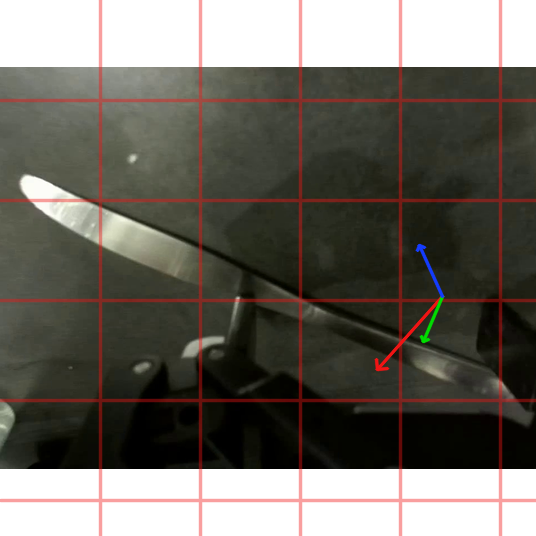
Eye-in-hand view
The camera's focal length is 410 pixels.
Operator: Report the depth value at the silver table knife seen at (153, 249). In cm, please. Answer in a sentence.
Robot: From where the picture was taken, the silver table knife seen at (153, 249) is about 14.8 cm away.
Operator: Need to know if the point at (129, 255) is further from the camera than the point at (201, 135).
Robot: yes
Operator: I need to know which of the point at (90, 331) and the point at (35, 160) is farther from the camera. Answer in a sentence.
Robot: In terms of distance to the camera, between the point at (90, 331) and the point at (35, 160) the larger belongs to the point at (90, 331).
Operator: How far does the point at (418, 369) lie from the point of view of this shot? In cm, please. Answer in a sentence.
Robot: Measured from the camera, the point at (418, 369) is 18.5 cm away.
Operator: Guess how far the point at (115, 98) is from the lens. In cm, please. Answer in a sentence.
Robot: The camera sees the point at (115, 98) at a depth of 11.2 cm.
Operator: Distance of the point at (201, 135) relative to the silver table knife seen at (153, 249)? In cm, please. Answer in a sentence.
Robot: The actual distance between the silver table knife seen at (153, 249) and the point at (201, 135) is close to 4.9 cm.
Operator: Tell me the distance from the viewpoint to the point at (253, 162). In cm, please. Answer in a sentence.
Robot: The distance between the lens and the point at (253, 162) is 12.1 cm.
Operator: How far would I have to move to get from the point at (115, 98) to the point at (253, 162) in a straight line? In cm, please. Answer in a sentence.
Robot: The distance from the point at (115, 98) to the point at (253, 162) is 4.0 cm.
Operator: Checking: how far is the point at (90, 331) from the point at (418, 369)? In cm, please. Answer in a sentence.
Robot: The vector from the point at (90, 331) to the point at (418, 369) has a length of 14.8 cm.
